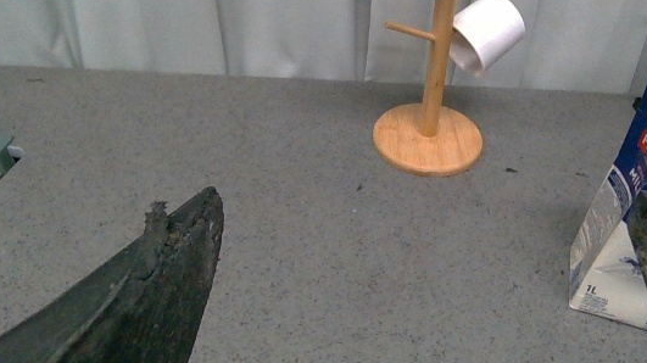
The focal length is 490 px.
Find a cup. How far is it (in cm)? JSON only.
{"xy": [487, 29], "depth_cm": 50.5}
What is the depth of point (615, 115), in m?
0.671
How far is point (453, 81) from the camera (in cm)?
71.0
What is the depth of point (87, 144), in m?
0.553
